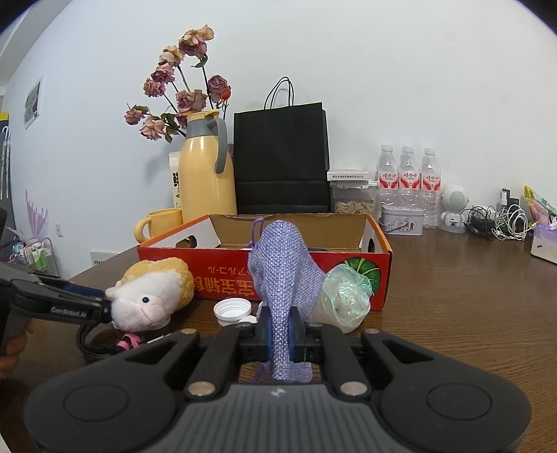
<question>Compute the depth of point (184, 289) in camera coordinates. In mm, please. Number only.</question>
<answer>268</answer>
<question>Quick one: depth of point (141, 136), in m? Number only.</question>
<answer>0.850</answer>
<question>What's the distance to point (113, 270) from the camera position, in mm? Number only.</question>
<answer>439</answer>
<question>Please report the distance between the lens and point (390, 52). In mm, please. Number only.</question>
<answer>543</answer>
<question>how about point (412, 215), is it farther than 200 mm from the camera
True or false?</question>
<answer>true</answer>
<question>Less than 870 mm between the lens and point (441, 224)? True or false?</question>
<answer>true</answer>
